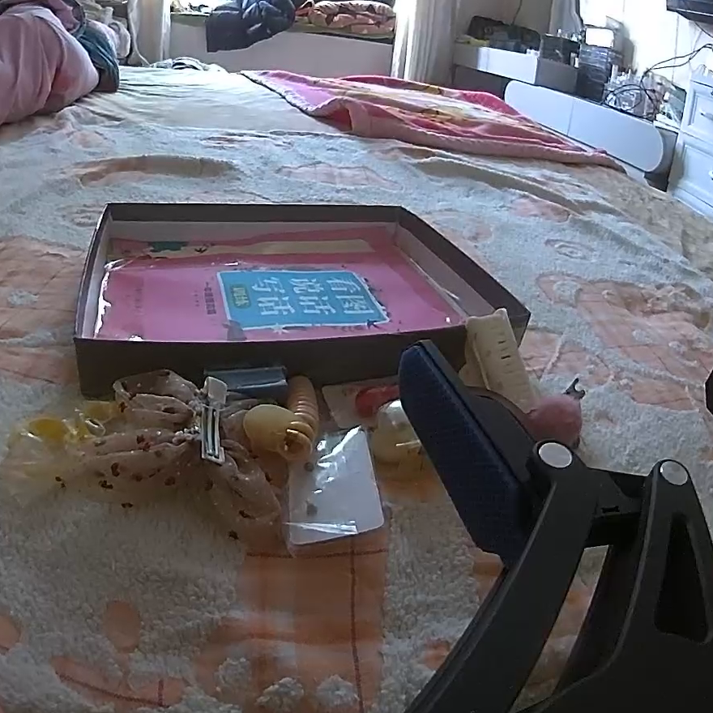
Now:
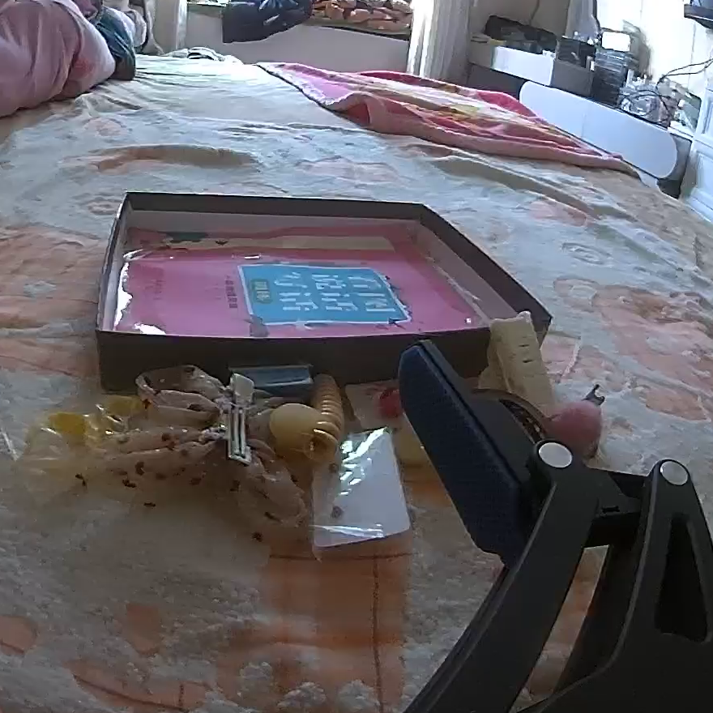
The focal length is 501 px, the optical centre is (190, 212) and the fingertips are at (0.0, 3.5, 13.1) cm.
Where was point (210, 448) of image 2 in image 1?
[184, 449]
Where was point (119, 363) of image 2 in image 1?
[97, 369]
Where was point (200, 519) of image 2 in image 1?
[177, 519]
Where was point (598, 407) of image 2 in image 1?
[578, 401]
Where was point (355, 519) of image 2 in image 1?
[329, 516]
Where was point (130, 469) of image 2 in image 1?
[106, 470]
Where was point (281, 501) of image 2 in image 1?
[255, 500]
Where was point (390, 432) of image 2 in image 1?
[366, 430]
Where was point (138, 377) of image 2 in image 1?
[115, 383]
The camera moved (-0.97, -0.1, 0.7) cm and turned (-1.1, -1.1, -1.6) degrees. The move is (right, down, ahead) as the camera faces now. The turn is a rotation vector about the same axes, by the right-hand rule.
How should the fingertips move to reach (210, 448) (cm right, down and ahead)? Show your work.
In image 1: (184, 449)
Lens distortion: too large to triangulate
Depth: about 18.8 cm
Right of the camera: about 0.8 cm
Down from the camera: about 9.7 cm
From the fingertips = (right, down, depth) - fingertips = (0.8, 9.7, 18.8) - (0.0, 3.5, 13.1) = (0.8, 6.2, 5.7) cm
Would closing now pinch that exact spot? no
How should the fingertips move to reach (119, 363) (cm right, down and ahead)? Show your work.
In image 1: (97, 369)
Lens distortion: too large to triangulate
Depth: about 25.7 cm
Right of the camera: about -3.8 cm
Down from the camera: about 8.1 cm
From the fingertips = (right, down, depth) - fingertips = (-3.8, 8.1, 25.7) - (0.0, 3.5, 13.1) = (-3.8, 4.6, 12.6) cm
Would closing now pinch that exact spot? no
